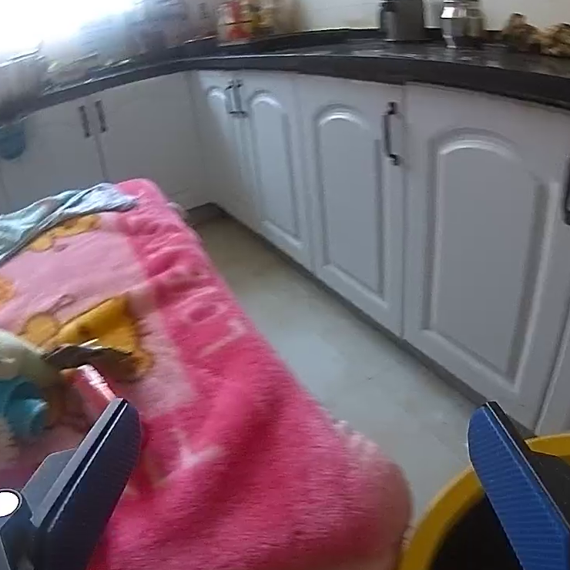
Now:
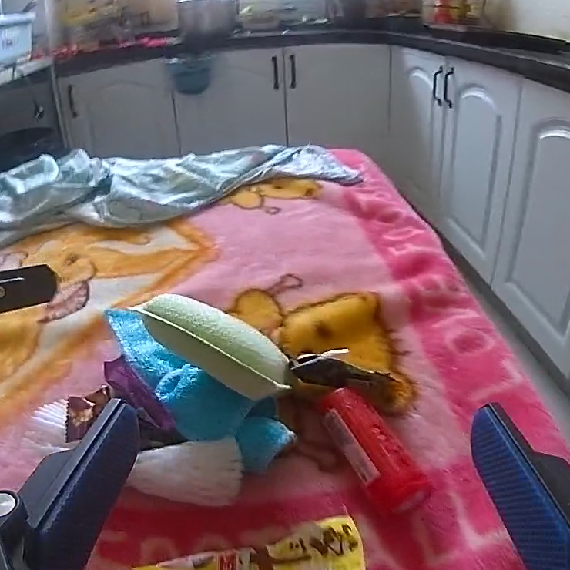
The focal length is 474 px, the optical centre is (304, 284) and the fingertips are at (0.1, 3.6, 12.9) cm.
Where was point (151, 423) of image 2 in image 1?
out of view
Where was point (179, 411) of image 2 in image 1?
out of view
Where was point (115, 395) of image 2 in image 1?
out of view
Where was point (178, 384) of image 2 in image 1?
out of view
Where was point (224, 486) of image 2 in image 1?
[0, 452]
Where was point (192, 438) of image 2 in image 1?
out of view
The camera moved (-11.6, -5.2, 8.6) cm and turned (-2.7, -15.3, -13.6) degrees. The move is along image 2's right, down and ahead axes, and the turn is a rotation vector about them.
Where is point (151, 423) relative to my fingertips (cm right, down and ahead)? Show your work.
Match in image 1: out of view, so can't triangulate
Depth by eye ~ 26.8 cm
Right of the camera ~ -9.3 cm
Down from the camera ~ 8.4 cm
From the fingertips = (right, down, depth) - fingertips = (-9.3, 8.4, 26.8) - (0.1, 3.6, 12.9) = (-9.4, 4.8, 13.9) cm
Would closing now pinch that exact spot? no
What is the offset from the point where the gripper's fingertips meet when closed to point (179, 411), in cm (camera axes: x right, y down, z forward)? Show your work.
Match in image 1: out of view, so can't triangulate
Depth by eye ~ 27.3 cm
Right of the camera ~ -7.6 cm
Down from the camera ~ 7.7 cm
From the fingertips = (right, down, depth) - fingertips = (-7.6, 7.7, 27.3) - (0.1, 3.6, 12.9) = (-7.7, 4.1, 14.4) cm
Would closing now pinch that exact spot? no
